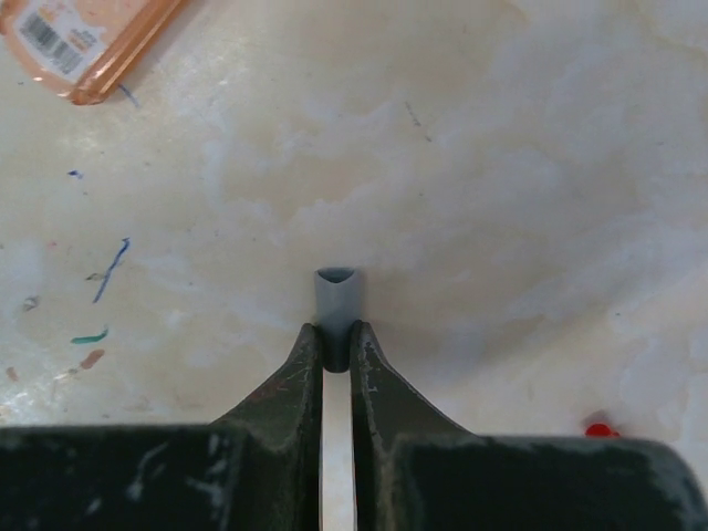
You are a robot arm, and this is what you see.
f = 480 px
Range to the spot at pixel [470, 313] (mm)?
151
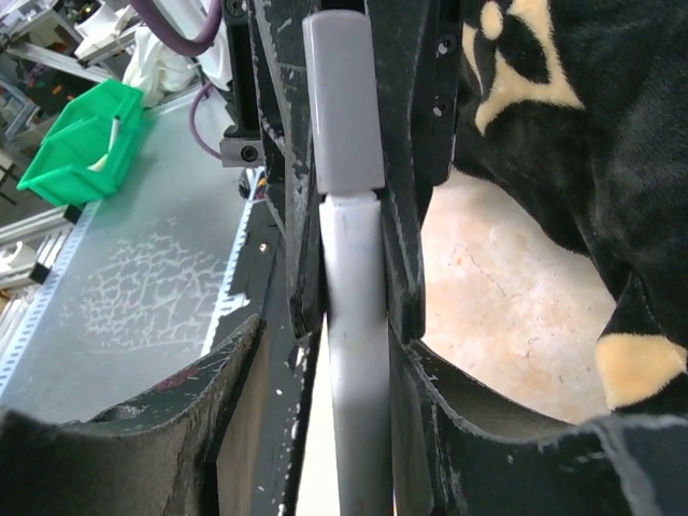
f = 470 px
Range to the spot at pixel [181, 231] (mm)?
614
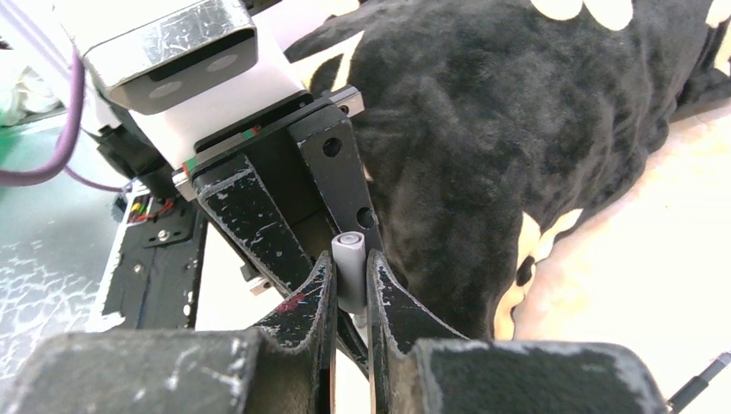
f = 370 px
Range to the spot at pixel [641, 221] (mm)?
382
